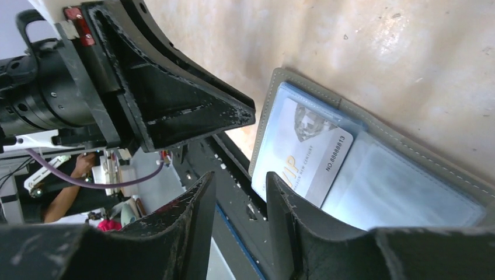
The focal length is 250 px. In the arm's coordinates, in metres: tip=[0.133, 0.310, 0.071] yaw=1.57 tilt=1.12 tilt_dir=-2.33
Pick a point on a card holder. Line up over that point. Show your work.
Card holder: at (464, 192)
Where the gripper would land: (297, 164)
Offset right in the image ≈ 0.088 m
Offset up in the image ≈ 0.007 m (measured parallel to the ground, though from here the point appears below the landing spot)
Image right, in the arm's axes = (cos(yaw), sin(yaw)) = (cos(1.57), sin(1.57)) = (0.001, 1.000)
Image up, in the arm's axes = (-sin(yaw), cos(yaw)) = (-1.000, 0.001)
Move = offset right × image right + offset up × image up = 0.088 × (0.001, 1.000) + 0.007 × (-1.000, 0.001) = (-0.007, 0.088) m
Goal = tip + move = (0.133, 0.310) + (-0.007, 0.088) = (0.126, 0.398) m
Length of the move = √((-0.007)² + 0.088²) = 0.088 m
Already lined up (within 0.02 m)? 0.088 ≥ 0.02, so no
